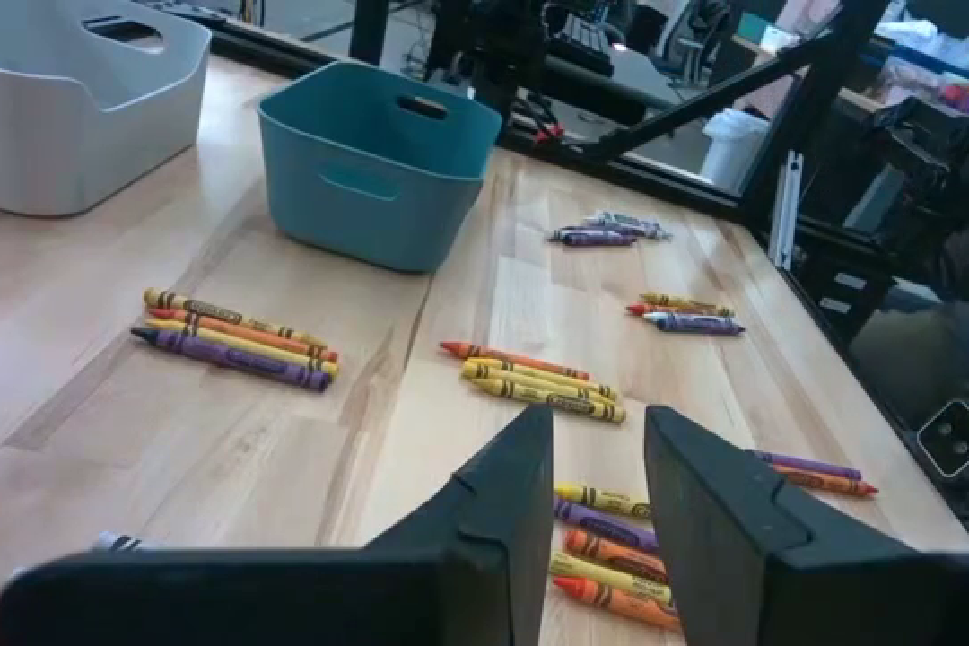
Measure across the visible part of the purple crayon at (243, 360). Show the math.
Actual span ≈ 9.4 cm
Edge pixels: (131, 331), (327, 383)
Apparent span = sqrt((327 - 131)^2 + (383 - 331)^2) = 203 px
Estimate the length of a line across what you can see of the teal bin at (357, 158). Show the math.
Actual span ≈ 12.9 cm
Edge pixels: (261, 128), (474, 199)
Apparent span = sqrt((474 - 261)^2 + (199 - 128)^2) = 225 px
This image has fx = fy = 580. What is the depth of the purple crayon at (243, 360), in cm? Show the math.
Distance from the camera = focal length * actual span / apparent span = 580 * 9.4 / 203 = 26.9 cm
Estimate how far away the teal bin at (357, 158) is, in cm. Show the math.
Distance from the camera = focal length * actual span / apparent span = 580 * 12.9 / 225 = 33.3 cm
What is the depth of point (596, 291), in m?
0.467
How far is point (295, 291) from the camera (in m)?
0.341
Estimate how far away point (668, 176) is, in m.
0.778
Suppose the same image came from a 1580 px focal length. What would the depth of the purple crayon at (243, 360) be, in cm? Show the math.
Distance from the camera = focal length * actual span / apparent span = 1580 * 9.4 / 203 = 73.2 cm
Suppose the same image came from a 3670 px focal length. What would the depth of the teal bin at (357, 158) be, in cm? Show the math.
Distance from the camera = focal length * actual span / apparent span = 3670 * 12.9 / 225 = 210.4 cm
